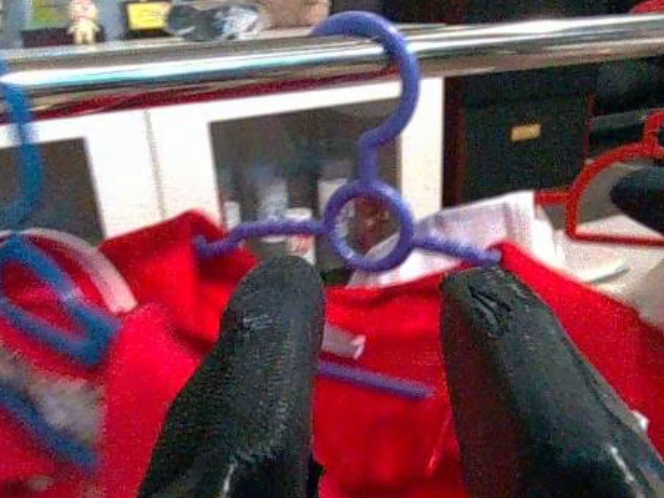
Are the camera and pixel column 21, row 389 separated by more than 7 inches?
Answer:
Yes.
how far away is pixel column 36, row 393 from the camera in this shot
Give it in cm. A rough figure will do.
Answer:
25 centimeters.
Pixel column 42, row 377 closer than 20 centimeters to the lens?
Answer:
No.
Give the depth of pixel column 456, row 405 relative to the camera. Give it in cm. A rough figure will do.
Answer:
9 centimeters.
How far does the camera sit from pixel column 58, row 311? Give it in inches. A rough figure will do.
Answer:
9 inches.
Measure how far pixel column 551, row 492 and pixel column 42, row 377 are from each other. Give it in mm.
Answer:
233 millimeters.
